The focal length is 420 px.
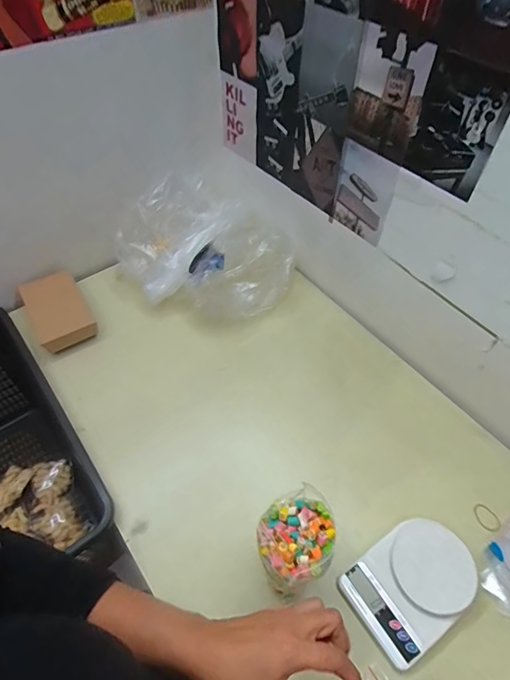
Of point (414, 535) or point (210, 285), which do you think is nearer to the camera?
point (414, 535)

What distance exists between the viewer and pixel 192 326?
88.0cm

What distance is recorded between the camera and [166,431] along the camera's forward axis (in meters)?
0.766

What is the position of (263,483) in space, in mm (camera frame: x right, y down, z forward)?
(14, 241, 699)

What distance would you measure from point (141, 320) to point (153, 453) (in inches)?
12.12

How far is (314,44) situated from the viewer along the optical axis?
0.660m

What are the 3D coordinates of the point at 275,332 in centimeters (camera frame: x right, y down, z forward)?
(4.4, -1.6, 88.8)

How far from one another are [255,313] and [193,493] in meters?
0.393

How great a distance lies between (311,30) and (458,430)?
0.711 metres

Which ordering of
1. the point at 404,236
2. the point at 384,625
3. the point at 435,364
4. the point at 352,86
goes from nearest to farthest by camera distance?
the point at 384,625, the point at 352,86, the point at 404,236, the point at 435,364

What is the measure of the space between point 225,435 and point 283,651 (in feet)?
1.397

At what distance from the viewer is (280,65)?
73.4cm

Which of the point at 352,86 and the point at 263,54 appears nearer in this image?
the point at 352,86

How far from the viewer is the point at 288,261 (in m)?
0.894

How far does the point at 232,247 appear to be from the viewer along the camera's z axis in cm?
89.2

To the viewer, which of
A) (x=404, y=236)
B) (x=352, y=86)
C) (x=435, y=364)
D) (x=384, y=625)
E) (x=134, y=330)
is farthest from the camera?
(x=134, y=330)

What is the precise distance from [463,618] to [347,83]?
0.794 meters

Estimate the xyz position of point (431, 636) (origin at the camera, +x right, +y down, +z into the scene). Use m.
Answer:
(0.233, 0.390, 0.548)

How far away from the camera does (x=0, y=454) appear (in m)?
1.006

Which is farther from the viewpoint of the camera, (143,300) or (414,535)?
(143,300)

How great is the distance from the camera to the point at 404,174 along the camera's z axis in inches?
25.01

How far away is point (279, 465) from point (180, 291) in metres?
0.409

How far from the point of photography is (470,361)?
0.726m
